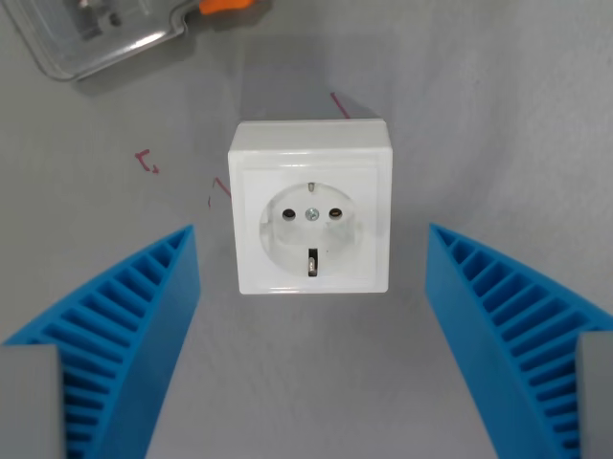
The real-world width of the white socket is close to 5.9 centimetres.
